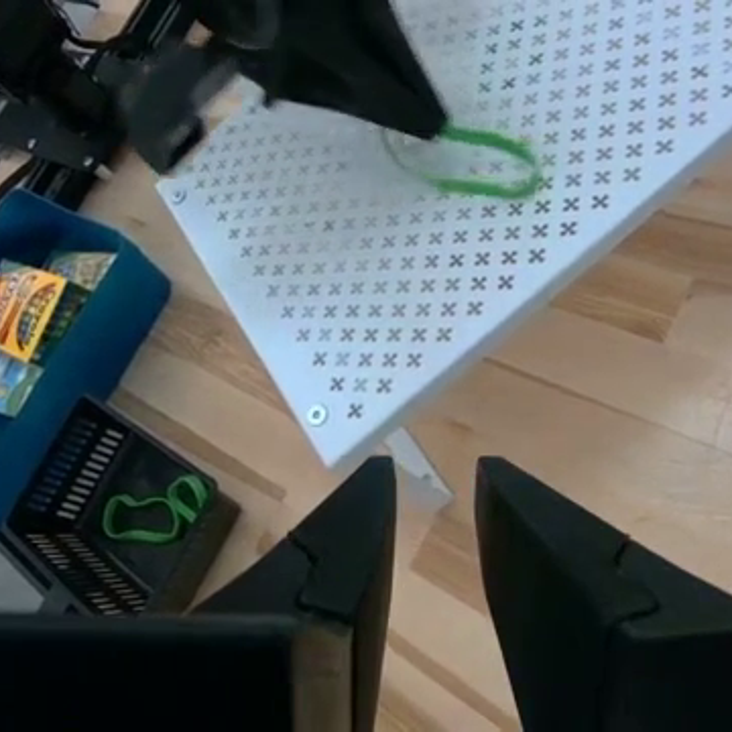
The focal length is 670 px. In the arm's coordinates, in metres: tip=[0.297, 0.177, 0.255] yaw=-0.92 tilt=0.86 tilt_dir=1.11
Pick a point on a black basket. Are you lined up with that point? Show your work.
Black basket: pixel (120, 578)
Spot straight below the gripper: (635, 587)
Offset right in the image ≈ -0.334 m
Offset up in the image ≈ 0.013 m
Image right, in the arm's axes = (cos(yaw), sin(yaw)) = (cos(-0.92), sin(-0.92)) = (0.606, -0.796)
Image up, in the arm's axes = (-sin(yaw), cos(yaw)) = (0.796, 0.606)
Move = offset right × image right + offset up × image up = -0.334 × (0.606, -0.796) + 0.013 × (0.796, 0.606) = (-0.192, 0.274) m
Target = tip + move = (0.297, 0.177) + (-0.192, 0.274) = (0.105, 0.451) m
Length of the move = √((-0.192)² + 0.274²) = 0.335 m
Lined up (within 0.02 m)? 0.335 ≥ 0.02, so no
